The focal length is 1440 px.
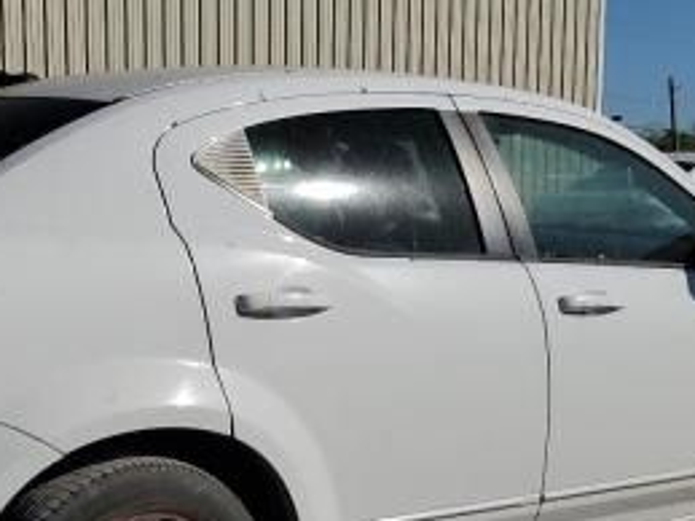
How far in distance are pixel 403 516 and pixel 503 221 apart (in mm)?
832

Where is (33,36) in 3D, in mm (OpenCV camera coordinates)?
(-2687, -1914, 12385)

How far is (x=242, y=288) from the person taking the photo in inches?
122

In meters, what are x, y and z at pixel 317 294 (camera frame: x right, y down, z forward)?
(-0.07, 0.08, 3.22)

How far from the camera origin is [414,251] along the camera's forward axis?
3.52 m

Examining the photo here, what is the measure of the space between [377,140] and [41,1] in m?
9.37

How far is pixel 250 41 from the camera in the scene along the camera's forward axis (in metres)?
13.9

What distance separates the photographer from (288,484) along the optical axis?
3.12 metres

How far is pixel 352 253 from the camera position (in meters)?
3.37

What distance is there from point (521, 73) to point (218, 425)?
13.9 metres

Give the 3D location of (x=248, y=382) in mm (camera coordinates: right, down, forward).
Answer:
(-211, 260, 3062)

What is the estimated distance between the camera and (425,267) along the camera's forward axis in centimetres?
350

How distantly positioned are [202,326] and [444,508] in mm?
856

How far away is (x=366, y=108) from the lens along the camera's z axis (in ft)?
11.9

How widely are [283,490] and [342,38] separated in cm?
1184

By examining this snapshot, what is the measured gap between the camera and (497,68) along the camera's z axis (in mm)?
16216

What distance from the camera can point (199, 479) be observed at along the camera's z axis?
297cm

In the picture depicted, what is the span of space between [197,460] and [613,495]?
1.36 meters
